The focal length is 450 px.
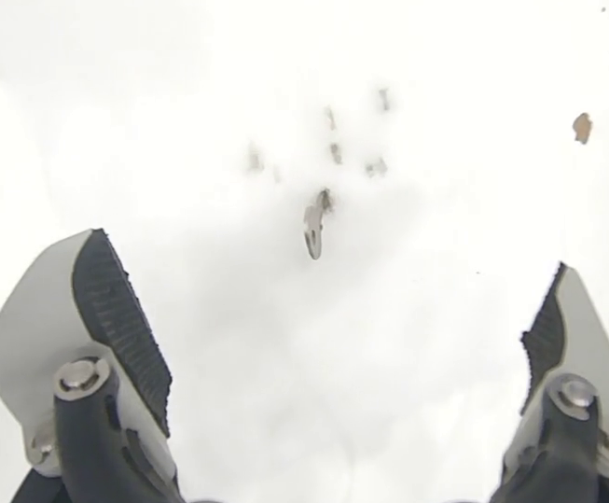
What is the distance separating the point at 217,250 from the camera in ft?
0.599

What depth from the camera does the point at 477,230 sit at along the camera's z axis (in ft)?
0.667

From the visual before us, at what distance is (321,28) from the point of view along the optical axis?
0.167m

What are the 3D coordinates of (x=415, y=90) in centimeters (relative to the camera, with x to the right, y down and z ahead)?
(4.6, -6.7, 18.0)

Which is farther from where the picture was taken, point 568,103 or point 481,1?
point 568,103

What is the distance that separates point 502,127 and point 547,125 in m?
0.025

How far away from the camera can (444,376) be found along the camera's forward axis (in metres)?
0.222

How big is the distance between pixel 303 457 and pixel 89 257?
15.2cm

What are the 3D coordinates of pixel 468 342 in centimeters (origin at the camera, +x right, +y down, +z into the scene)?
(8.3, 4.6, 21.9)

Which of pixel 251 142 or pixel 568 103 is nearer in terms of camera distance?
pixel 251 142

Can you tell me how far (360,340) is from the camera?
0.206m

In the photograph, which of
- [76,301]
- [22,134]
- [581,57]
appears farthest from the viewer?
[581,57]

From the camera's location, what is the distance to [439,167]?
191 mm

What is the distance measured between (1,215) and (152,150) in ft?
0.187

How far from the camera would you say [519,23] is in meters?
0.181

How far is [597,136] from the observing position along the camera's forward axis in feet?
0.669

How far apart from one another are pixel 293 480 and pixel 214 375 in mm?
72

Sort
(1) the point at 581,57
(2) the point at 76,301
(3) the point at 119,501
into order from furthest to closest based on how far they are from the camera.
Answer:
(1) the point at 581,57 → (2) the point at 76,301 → (3) the point at 119,501

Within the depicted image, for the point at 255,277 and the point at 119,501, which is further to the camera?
the point at 255,277

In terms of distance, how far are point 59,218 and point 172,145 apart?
0.049 m

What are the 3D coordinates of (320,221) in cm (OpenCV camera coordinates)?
(0.7, -1.2, 18.7)

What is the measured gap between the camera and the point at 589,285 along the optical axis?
0.741ft

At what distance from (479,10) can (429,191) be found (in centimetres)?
7.8
